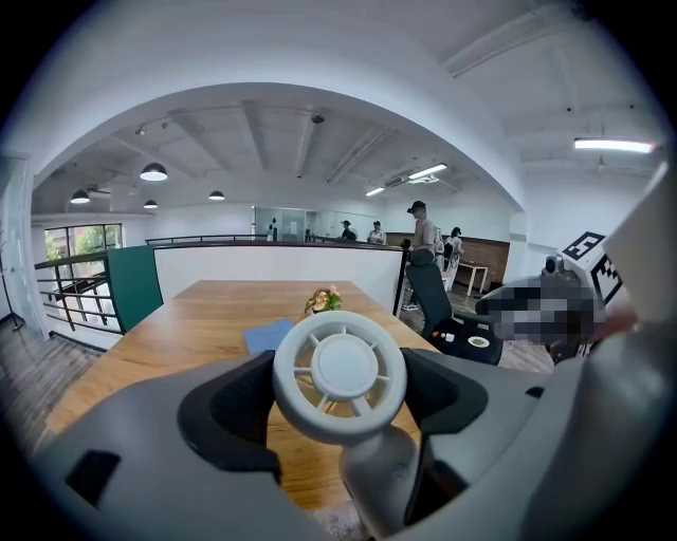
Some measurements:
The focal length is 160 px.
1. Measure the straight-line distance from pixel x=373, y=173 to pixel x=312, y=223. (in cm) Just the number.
291.4
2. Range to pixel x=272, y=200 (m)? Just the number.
5.340
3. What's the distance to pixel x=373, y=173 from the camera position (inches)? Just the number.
198.3
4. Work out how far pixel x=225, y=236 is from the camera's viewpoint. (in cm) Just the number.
510.9
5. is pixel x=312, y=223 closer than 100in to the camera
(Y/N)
N
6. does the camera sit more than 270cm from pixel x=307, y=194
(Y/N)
Y
